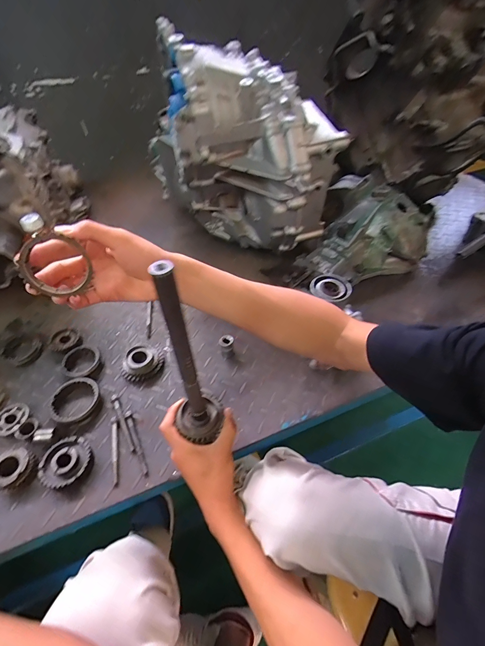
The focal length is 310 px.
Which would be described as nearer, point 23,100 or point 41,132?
point 41,132

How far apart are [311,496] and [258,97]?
0.62 meters

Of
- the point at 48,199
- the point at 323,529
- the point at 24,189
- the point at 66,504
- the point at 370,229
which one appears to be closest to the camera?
the point at 323,529

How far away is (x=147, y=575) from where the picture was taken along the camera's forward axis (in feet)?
1.15

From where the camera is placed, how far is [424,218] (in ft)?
2.25

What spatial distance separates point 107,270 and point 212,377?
27.8 cm

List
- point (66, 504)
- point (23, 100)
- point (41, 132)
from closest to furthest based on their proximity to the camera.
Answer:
point (66, 504) → point (41, 132) → point (23, 100)

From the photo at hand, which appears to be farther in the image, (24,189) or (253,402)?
(24,189)

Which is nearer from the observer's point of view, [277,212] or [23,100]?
[277,212]

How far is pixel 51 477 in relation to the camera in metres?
0.43

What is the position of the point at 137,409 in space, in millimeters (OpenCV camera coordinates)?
(-175, 145, 511)

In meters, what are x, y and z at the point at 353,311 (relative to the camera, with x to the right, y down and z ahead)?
(0.189, -0.019, 0.520)

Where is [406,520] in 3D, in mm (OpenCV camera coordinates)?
(207, 249, 388)

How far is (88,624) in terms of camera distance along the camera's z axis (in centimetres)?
30.4

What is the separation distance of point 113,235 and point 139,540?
0.39 meters

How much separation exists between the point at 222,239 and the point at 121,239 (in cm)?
53.5

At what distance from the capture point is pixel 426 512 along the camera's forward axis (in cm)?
40.1

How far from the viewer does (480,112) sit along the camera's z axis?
2.197 feet

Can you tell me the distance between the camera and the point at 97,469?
0.46m

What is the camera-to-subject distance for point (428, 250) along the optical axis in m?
0.80

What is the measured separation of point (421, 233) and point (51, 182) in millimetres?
926

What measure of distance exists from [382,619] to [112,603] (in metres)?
0.43

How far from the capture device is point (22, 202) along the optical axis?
23.49 inches
